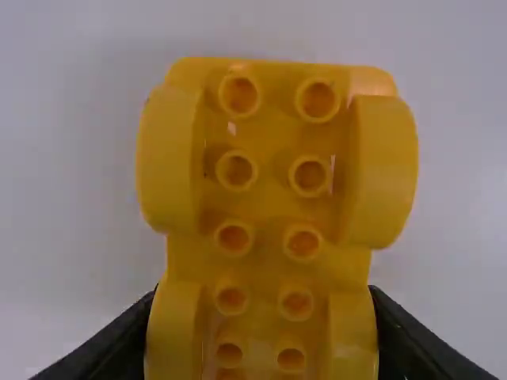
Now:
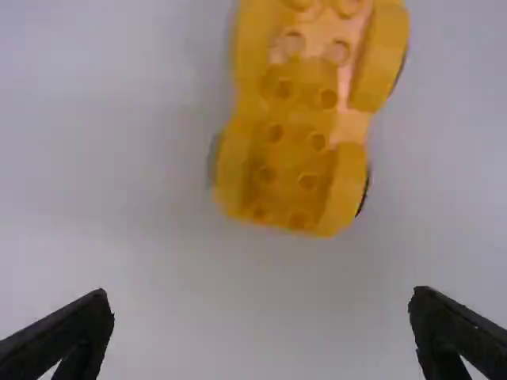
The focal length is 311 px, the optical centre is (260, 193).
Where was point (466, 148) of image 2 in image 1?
[437, 241]
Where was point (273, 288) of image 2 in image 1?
out of view
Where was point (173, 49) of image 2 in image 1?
[79, 138]
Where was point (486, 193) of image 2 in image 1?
[462, 288]
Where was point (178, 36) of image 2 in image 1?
[85, 123]
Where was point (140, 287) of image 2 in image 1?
out of view
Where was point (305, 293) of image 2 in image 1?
out of view
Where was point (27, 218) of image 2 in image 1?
out of view
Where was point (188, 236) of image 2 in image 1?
hidden
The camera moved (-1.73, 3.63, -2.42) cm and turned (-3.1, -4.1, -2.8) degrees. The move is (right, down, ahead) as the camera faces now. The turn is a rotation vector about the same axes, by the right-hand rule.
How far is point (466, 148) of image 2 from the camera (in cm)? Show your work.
Match in image 1: (437, 241)
Lens distortion: small
With the camera's turn undone = (437, 241) rotated by (3.1, 4.1, 2.8) degrees = (464, 235)
Shift in y = 235 - 148 = 87 px
Pixels from centre = 235 - 193 = 42 px
Depth = (focal length * move down - pixels from centre * move ahead) / shift = (311 * 3.63 - 42 * (-2.42)) / 87 = (1128.93 - (-101.64)) / 87 = 1230.57 / 87 = 14.1 cm
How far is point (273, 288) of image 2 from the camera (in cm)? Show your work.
Match in image 1: out of view, so can't triangulate
Depth ~ 17.2 cm
